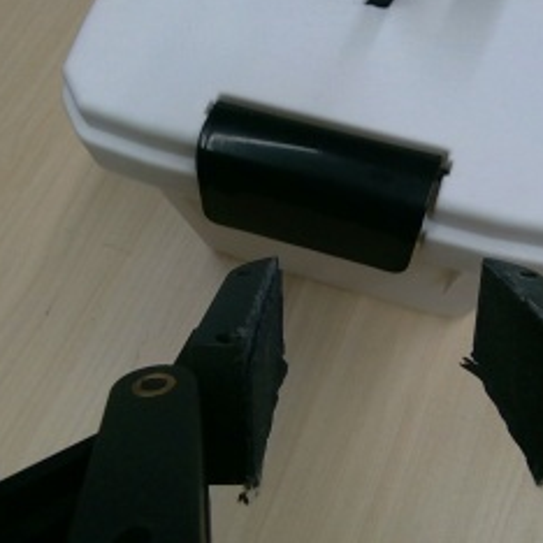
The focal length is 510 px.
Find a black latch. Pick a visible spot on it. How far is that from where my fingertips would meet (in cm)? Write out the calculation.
Where the fingertips would meet: pixel (379, 298), depth ≈ 11.4 cm
Black latch: pixel (328, 189), depth ≈ 14.0 cm
Ahead = object depth - fingertip depth = 14.0 - 11.4 = 2.6 cm
Right of the fingertips ≈ -1.2 cm
Down from the fingertips ≈ -2.8 cm
Straight-line distance = √(ahead² + right² + down²) = √(2.6² + (-1.2)² + (-2.8)²) = 4.0 cm
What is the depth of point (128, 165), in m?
0.161
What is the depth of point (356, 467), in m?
0.251
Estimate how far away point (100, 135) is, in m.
0.156
